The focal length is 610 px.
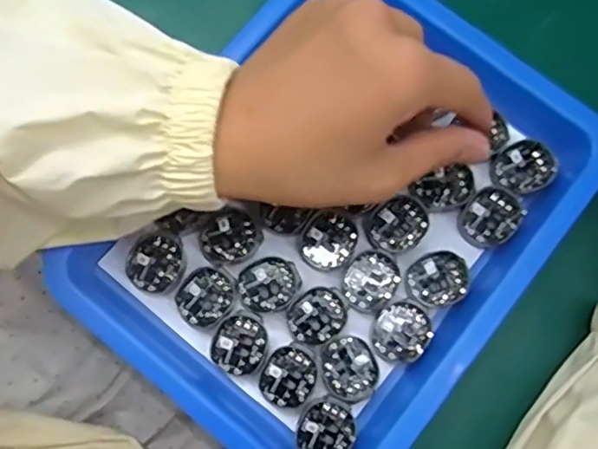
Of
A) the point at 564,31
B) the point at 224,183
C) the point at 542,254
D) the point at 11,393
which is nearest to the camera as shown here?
the point at 224,183

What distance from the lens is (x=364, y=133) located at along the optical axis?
216 millimetres

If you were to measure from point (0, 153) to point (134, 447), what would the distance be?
254 mm

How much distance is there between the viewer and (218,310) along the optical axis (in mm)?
279

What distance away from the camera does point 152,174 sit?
0.724ft

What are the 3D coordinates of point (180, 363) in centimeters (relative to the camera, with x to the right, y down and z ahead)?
(-5.6, 6.6, 28.7)

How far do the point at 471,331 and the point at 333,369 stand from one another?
0.063m

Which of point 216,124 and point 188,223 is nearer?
point 216,124

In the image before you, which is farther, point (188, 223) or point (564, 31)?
point (564, 31)

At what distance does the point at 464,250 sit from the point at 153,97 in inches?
6.23

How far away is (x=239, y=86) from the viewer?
22.9 centimetres

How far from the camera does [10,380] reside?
1.317 ft

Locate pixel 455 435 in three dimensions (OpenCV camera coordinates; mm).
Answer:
(74, 100, 289)

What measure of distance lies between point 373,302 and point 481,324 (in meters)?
0.049

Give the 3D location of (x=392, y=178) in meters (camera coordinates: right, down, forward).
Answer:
(0.036, -0.017, 0.233)

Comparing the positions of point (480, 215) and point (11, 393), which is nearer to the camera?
point (480, 215)

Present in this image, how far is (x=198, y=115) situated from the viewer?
0.714ft

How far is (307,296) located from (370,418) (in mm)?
62

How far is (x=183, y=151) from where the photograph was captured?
218 millimetres

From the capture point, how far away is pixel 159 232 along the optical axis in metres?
0.286

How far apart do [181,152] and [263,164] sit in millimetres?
30

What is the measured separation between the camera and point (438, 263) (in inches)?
11.17

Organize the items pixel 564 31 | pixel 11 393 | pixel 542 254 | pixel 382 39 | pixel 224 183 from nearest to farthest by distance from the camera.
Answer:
pixel 382 39, pixel 224 183, pixel 542 254, pixel 564 31, pixel 11 393
